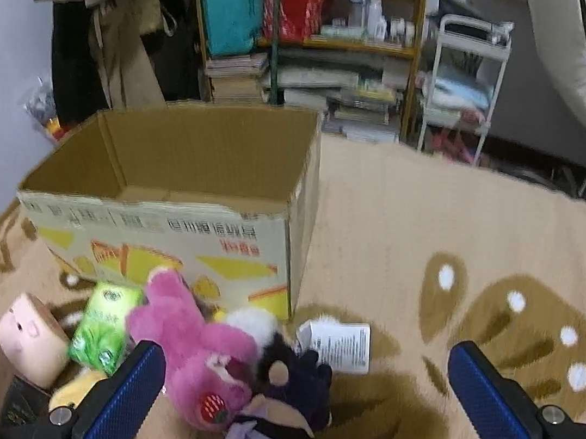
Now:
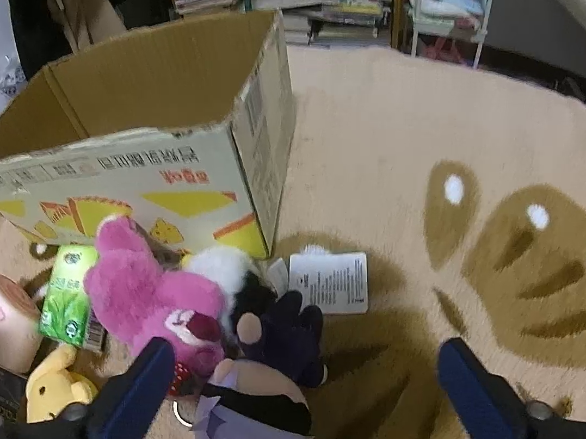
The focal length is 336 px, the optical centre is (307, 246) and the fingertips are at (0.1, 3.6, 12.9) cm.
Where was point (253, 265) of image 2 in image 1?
[280, 326]
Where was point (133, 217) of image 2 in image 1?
[180, 272]
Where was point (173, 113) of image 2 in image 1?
[221, 188]
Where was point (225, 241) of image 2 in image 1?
[257, 304]
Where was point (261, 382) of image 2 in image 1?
[286, 415]
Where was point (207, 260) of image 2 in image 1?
[243, 317]
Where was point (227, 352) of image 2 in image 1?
[254, 392]
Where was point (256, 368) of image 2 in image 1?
[281, 405]
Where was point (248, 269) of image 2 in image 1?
[276, 329]
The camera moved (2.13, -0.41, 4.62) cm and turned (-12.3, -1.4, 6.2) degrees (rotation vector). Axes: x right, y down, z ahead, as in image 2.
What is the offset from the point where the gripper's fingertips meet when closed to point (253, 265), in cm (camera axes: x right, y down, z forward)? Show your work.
Match in image 1: (280, 326)
Lens distortion: small
With the camera's turn undone = (280, 326) rotated by (12.3, 1.4, -6.2) degrees = (294, 254)
Shift in x = 294 − 253 = 41 px
Pixels from centre = 294 − 307 = -13 px
Depth = (focal length × move right − pixels from centre × move ahead) / shift = (336 × 2.13 − (-13) × 4.62) / 41 = (715.68 − (-60.06)) / 41 = 775.74 / 41 = 18.9 cm
Right of the camera = (x − centre x) × depth / focal length = (253 − 307) × 18.9 / 336 = -3.0 cm
Down from the camera = (y − centre y) × depth / focal length = (265 − 246) × 18.9 / 336 = 1.1 cm
From the fingertips = (right, down, depth) − fingertips = (-3.0, 1.1, 18.9) − (0.1, 3.6, 12.9) = (-3.1, -2.5, 6.0) cm
Is that point where the fingertips would close? no
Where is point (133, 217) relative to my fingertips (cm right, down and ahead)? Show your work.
Match in image 1: (180, 272)
Lens distortion: too large to triangulate
Depth by eye ≈ 18.6 cm
Right of the camera ≈ -10.7 cm
Down from the camera ≈ -1.7 cm
From the fingertips = (right, down, depth) − fingertips = (-10.7, -1.7, 18.6) − (0.1, 3.6, 12.9) = (-10.8, -5.3, 5.7) cm
Is that point where the fingertips would close? no
